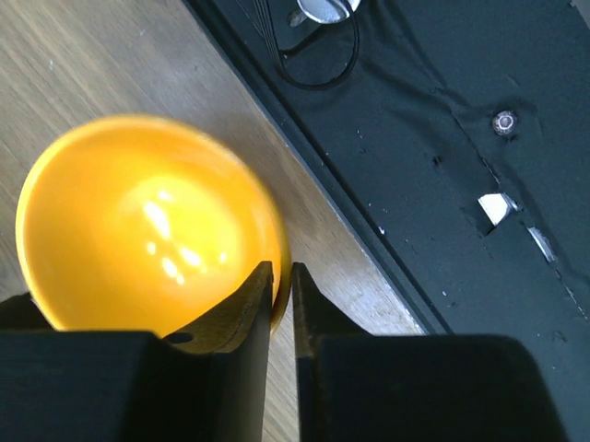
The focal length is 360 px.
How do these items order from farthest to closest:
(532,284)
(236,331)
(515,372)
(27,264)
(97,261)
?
(532,284) → (97,261) → (27,264) → (236,331) → (515,372)

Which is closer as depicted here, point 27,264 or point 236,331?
point 236,331

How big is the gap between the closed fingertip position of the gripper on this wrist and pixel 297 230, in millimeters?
47

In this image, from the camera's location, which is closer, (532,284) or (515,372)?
(515,372)

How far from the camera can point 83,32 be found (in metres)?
0.179

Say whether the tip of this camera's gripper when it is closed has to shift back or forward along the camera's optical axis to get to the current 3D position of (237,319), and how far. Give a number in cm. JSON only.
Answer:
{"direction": "back", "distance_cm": 6.2}

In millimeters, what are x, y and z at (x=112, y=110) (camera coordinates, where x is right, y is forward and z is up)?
(-96, 187, 60)

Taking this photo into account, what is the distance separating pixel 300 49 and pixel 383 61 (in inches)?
1.54

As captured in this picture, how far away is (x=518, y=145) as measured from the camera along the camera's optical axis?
0.168 metres

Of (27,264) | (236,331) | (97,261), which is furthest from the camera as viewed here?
(97,261)

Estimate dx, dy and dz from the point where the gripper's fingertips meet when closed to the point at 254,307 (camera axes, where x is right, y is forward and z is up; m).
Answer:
(-0.005, -0.053, -0.003)

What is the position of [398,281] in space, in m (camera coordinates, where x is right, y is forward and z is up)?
(0.054, 0.193, -0.030)

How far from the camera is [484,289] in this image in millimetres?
188

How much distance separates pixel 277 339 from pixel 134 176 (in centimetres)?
11.9

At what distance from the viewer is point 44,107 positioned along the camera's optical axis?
19.1 cm

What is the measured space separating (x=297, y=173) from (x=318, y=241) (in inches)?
1.49

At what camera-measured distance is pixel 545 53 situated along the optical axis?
157 mm

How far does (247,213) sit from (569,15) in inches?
6.33

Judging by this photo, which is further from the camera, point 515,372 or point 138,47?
point 138,47

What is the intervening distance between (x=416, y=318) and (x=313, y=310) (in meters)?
0.124

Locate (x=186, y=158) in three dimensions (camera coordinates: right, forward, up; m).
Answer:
(-0.045, 0.147, 0.027)

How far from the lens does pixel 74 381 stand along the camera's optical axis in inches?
1.23

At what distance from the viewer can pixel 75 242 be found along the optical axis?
0.497 ft

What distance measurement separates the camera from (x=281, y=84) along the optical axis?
17.4cm

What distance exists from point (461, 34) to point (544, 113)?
5.2 centimetres

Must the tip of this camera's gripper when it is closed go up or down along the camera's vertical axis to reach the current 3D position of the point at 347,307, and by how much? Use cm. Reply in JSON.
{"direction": "down", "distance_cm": 2.7}

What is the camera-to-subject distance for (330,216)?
189 mm
